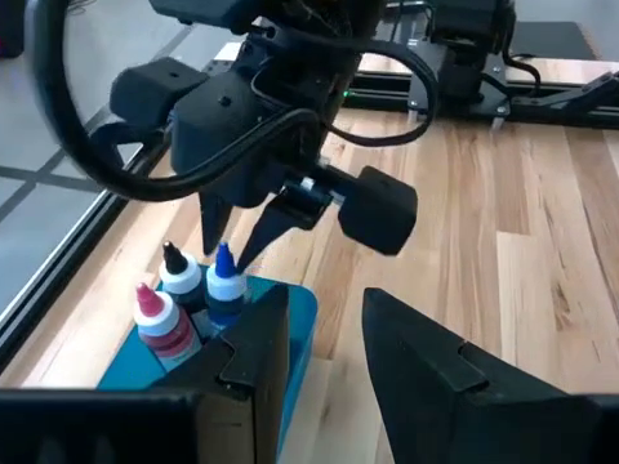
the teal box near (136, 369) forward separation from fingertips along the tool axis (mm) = 186
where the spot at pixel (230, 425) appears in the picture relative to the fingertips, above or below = below
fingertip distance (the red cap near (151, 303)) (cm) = 18.6
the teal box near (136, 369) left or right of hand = left
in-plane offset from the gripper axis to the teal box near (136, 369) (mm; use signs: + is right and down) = -141, 163
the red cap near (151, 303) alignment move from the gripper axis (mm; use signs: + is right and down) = -102, 75
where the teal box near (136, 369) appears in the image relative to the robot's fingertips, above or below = below
